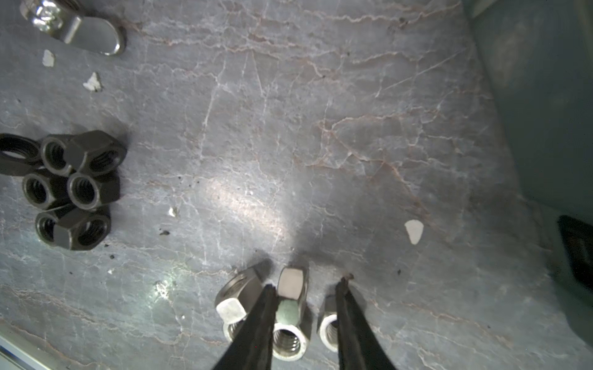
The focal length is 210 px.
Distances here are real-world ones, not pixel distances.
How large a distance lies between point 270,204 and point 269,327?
0.175 ft

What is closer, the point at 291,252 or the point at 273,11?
the point at 273,11

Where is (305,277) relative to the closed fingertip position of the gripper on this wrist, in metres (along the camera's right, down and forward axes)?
(0.002, -0.001, 0.020)

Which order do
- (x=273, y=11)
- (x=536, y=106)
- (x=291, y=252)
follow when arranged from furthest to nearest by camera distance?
(x=291, y=252) → (x=273, y=11) → (x=536, y=106)

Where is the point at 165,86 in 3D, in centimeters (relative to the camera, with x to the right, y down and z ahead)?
(-7.3, -4.7, 11.2)

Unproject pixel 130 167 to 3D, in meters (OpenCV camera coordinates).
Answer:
(-0.102, -0.007, 0.125)

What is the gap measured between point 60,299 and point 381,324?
0.22 m

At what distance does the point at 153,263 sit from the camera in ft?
0.44

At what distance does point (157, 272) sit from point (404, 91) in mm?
174

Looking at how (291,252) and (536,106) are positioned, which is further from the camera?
(291,252)

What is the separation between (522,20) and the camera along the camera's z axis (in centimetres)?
6.7

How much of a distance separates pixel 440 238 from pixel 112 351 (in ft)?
0.76

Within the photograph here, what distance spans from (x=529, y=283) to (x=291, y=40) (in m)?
0.16

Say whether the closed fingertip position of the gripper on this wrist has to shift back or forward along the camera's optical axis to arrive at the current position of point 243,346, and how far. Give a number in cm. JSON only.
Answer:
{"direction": "back", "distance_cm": 2.8}

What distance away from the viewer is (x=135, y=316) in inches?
5.68

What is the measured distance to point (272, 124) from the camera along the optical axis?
0.354 feet

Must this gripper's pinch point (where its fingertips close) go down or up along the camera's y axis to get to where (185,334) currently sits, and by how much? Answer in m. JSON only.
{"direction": "down", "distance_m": 0.047}

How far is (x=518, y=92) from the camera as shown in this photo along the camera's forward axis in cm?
7.9

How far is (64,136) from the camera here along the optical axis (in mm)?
118

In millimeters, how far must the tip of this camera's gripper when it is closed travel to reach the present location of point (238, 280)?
43

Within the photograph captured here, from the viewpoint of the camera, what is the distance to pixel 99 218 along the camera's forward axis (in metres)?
0.13

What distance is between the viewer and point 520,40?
0.231 ft

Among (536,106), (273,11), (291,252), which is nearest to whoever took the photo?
(536,106)

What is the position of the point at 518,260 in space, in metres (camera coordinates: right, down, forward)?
(0.107, 0.037, 0.102)

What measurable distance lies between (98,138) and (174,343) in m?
0.13

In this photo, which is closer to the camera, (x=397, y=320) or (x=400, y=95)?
(x=400, y=95)

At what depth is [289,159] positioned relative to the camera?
0.360 feet
